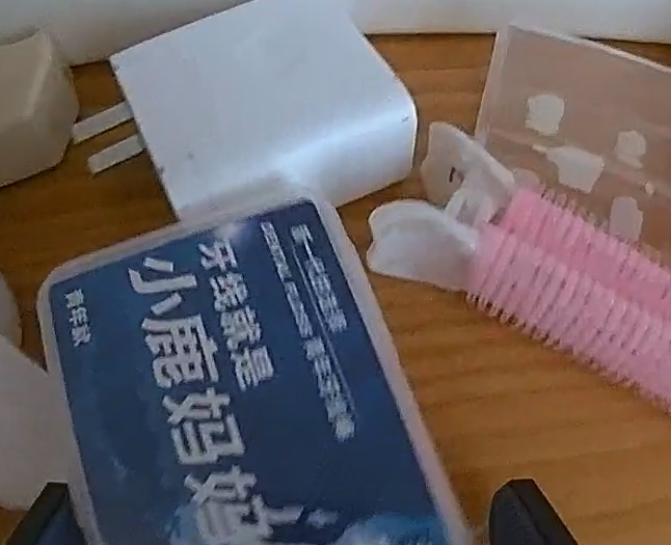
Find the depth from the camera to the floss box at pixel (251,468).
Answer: 9.6 cm
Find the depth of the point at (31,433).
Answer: 11.5 cm
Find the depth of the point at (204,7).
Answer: 16.2 cm
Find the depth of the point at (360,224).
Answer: 15.2 cm
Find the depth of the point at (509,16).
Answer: 17.2 cm
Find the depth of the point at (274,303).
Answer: 10.9 cm
